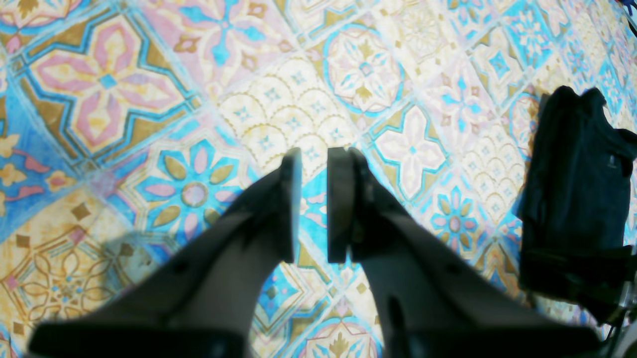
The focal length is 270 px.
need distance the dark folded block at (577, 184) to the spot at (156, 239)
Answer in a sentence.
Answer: Going straight from the dark folded block at (577, 184) to the spot at (156, 239) covers 49.1 cm.
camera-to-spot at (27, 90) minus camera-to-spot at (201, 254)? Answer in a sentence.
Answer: Along the viewing axis, the spot at (27, 90) lies beyond the spot at (201, 254) by 9.0 cm.
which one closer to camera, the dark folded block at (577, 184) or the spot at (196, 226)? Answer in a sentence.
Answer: Measured from the camera, the closer of the dark folded block at (577, 184) and the spot at (196, 226) is the spot at (196, 226).
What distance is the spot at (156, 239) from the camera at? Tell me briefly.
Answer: The spot at (156, 239) is at a depth of 17.5 cm.
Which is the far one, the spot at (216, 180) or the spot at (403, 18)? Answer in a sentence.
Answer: Between the spot at (216, 180) and the spot at (403, 18), the one lying at greater depth is the spot at (403, 18).
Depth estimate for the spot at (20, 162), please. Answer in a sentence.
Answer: The range from the camera to the spot at (20, 162) is 15.2 cm.
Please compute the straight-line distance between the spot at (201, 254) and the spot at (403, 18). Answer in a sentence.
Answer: From the spot at (201, 254) to the spot at (403, 18) it is 30.1 cm.
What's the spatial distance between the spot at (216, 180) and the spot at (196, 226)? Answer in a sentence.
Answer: A straight line from the spot at (216, 180) to the spot at (196, 226) would be 3.4 cm long.
